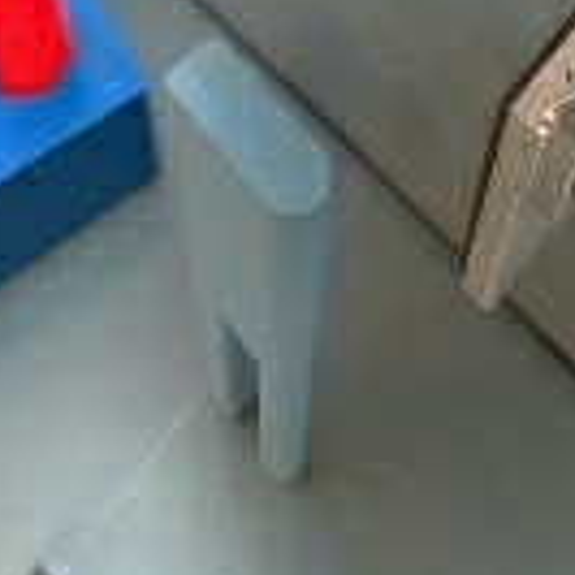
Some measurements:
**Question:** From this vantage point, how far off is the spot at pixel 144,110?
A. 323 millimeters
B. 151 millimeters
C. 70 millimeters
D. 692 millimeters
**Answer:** A

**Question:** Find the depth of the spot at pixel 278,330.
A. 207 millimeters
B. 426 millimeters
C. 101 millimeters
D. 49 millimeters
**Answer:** A

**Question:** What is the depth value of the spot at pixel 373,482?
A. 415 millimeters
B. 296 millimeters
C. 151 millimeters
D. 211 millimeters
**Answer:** B

